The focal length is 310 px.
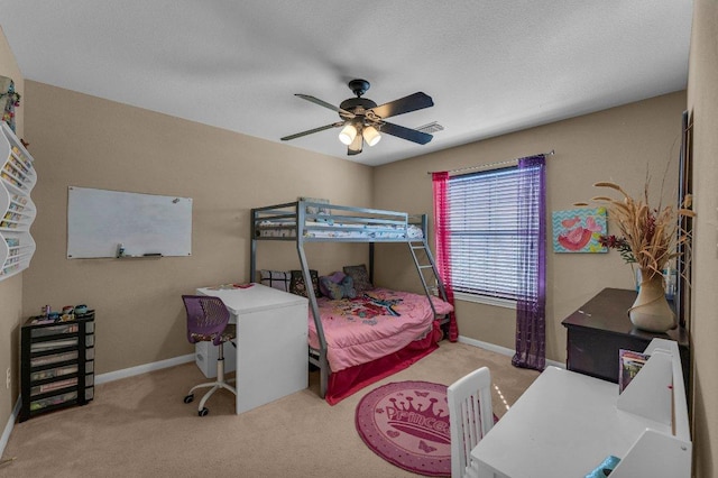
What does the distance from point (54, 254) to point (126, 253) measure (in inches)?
18.8

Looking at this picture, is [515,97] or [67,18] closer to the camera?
[67,18]

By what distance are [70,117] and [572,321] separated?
155 inches

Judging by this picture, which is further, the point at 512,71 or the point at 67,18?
the point at 512,71

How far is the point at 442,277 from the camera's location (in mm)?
4133

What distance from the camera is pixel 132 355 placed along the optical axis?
2.93 metres

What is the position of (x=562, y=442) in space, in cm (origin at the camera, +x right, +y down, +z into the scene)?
(69, 69, 105)

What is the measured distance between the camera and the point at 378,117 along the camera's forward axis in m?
2.25

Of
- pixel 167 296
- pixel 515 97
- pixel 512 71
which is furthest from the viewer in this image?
pixel 167 296

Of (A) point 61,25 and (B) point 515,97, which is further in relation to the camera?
(B) point 515,97

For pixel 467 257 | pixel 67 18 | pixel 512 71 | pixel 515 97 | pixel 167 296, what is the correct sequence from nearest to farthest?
pixel 67 18
pixel 512 71
pixel 515 97
pixel 167 296
pixel 467 257

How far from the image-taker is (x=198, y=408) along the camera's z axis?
237 cm

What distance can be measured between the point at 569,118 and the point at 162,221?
13.7 ft

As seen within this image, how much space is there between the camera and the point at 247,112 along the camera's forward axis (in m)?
2.99

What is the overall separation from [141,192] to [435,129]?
9.95ft

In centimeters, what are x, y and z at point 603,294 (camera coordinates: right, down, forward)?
(188, 43, 237)

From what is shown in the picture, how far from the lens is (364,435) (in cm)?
209

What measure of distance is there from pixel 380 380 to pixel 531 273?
6.36 ft

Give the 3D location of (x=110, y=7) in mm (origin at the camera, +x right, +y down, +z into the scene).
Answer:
(-1333, -1243, 1653)

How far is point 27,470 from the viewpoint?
176cm

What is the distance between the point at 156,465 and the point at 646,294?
2764 mm

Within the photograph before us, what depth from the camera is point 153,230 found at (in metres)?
3.03

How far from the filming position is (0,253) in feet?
5.00
